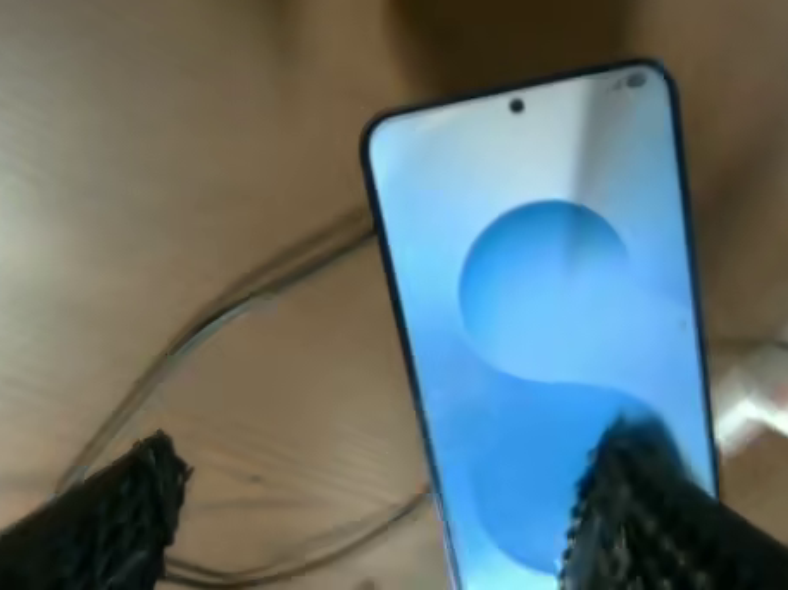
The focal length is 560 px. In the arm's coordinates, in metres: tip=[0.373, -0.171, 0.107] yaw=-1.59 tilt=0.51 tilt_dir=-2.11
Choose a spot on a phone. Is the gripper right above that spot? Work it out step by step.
Phone: pixel (528, 182)
Spot straight below the gripper: (230, 171)
Gap right in the image ≈ 0.031 m
Gap up in the image ≈ 0.042 m
Image right, in the arm's axes = (cos(yaw), sin(yaw)) = (cos(-1.59), sin(-1.59)) = (-0.019, -1.000)
Image up, in the arm's axes = (-sin(yaw), cos(yaw)) = (1.000, -0.019)
Move = gap right × image right + gap up × image up = 0.031 × (-0.019, -1.000) + 0.042 × (1.000, -0.019) = (0.041, -0.032) m
Goal = tip + move = (0.373, -0.171) + (0.041, -0.032) = (0.414, -0.203) m
Distance to move = √(0.041² + (-0.032)²) = 0.052 m
Lined up (within 0.02 m)? 0.052 ≥ 0.02, so no
